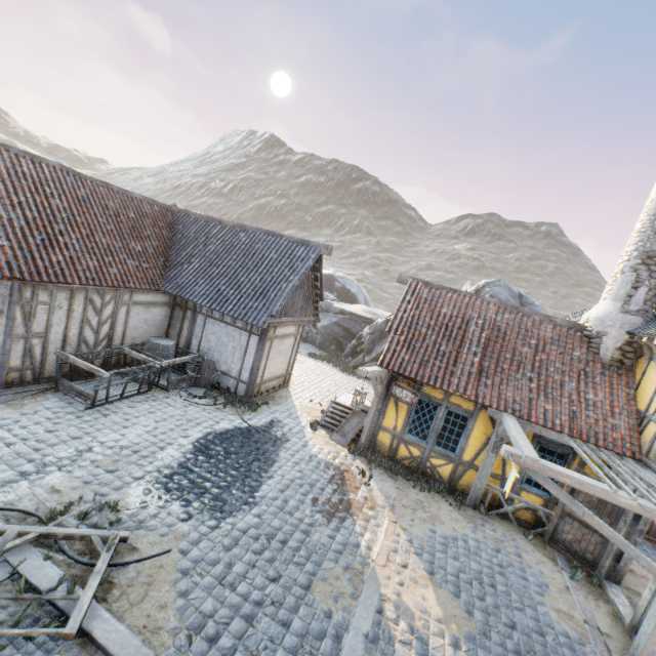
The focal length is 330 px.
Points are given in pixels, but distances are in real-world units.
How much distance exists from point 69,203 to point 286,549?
37.0ft

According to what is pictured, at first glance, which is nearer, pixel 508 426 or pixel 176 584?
pixel 176 584

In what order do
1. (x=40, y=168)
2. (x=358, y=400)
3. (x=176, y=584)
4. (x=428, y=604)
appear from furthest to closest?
(x=40, y=168) → (x=358, y=400) → (x=428, y=604) → (x=176, y=584)

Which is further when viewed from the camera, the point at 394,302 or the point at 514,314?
the point at 394,302

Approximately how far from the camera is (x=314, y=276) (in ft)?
43.2

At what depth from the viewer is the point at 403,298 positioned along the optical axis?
1118 cm

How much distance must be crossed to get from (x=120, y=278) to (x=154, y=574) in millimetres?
8444

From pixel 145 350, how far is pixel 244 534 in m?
7.72

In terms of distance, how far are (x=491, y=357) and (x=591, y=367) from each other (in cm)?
265

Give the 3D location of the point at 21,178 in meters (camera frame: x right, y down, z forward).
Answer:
(-8.39, -4.07, 8.96)

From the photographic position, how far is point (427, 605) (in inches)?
230

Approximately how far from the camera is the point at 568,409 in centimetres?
859

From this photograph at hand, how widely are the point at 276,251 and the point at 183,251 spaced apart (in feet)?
12.2

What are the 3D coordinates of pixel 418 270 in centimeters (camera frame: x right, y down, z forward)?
(2116, -1351, 7650)

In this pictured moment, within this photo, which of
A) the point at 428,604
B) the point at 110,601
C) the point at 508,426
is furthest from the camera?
the point at 508,426

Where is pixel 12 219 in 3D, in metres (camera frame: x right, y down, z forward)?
(-7.94, -2.72, 8.26)

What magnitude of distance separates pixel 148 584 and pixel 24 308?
7.29 metres

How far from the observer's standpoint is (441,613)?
227 inches

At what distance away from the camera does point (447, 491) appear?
955cm

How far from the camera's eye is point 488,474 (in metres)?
8.99

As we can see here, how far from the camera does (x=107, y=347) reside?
10531 mm

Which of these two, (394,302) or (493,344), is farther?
(394,302)

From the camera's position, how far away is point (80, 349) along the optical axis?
9.74 metres
